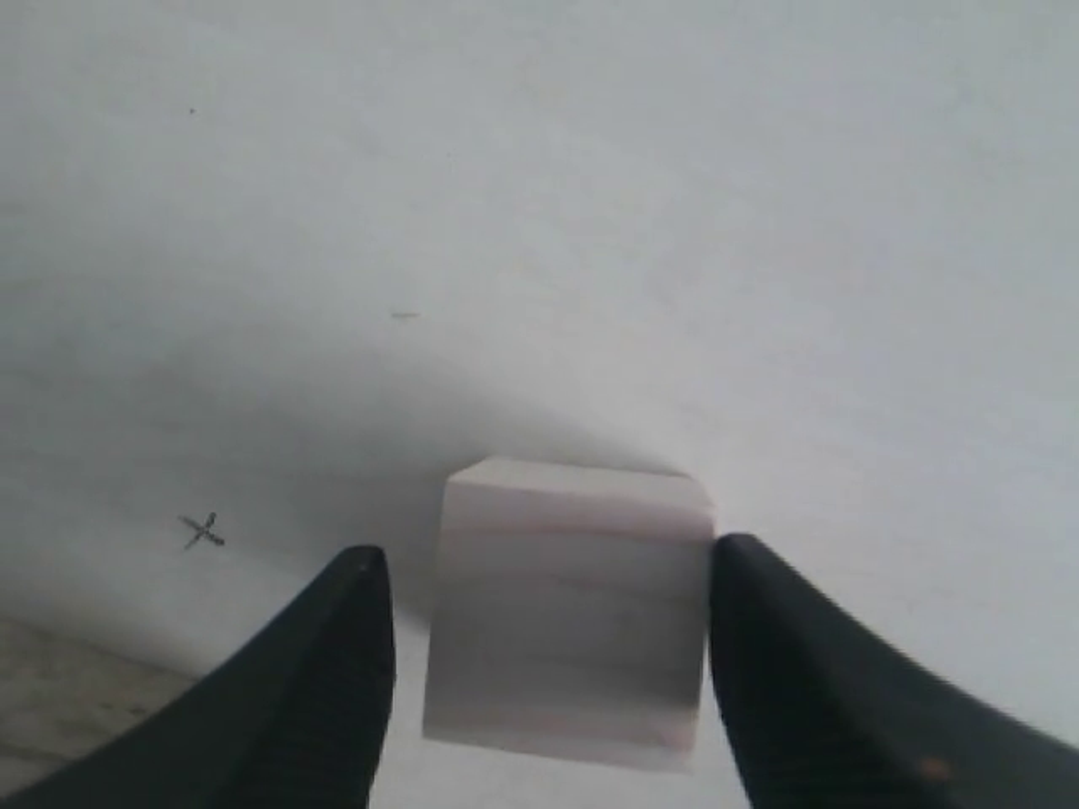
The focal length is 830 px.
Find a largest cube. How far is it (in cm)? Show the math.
Position in the image: (567, 631)
Endpoints: (438, 599), (703, 627)
Size in pixels = sqrt((703 - 438)^2 + (627 - 599)^2) = 266 px
Physical size: about 3.9 cm
Distance from the camera = focal length * physical size / size in pixels = 830 * 3.9 / 266 = 12.2 cm
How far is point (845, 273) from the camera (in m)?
0.16
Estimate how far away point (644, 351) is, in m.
0.16
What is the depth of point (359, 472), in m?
0.17
